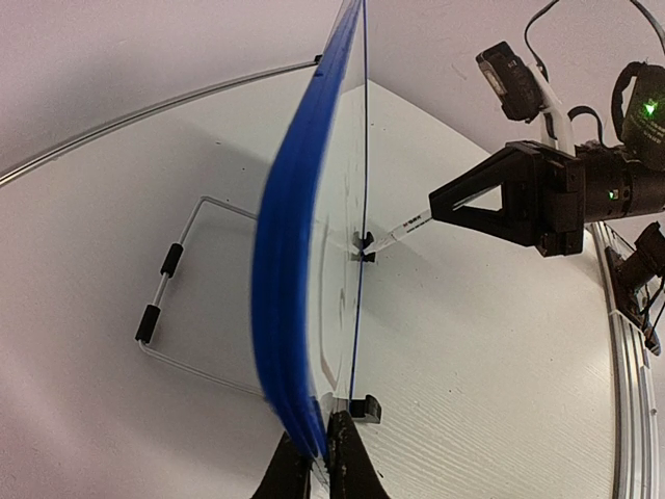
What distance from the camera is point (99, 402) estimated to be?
0.588 ft

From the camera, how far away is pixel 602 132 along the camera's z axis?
1.790ft

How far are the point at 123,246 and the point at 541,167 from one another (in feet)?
1.05

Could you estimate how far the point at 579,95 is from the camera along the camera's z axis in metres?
0.54

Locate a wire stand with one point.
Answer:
[173,260]

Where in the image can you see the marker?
[400, 229]

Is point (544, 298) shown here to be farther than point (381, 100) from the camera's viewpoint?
No

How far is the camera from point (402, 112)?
64.8 cm

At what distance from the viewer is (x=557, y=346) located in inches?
13.78

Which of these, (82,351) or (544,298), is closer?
(82,351)

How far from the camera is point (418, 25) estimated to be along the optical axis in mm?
640

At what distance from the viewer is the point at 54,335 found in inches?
7.61

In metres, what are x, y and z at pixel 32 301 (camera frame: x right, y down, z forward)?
(-0.217, 0.044, 0.200)

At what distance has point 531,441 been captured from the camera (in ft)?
0.83

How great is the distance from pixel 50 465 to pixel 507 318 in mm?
431

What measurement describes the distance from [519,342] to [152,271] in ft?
1.20

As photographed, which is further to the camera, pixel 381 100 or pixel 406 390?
pixel 381 100

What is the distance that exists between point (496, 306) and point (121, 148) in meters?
0.45

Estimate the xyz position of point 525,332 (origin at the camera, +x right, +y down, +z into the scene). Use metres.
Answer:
(0.229, 0.101, 0.349)
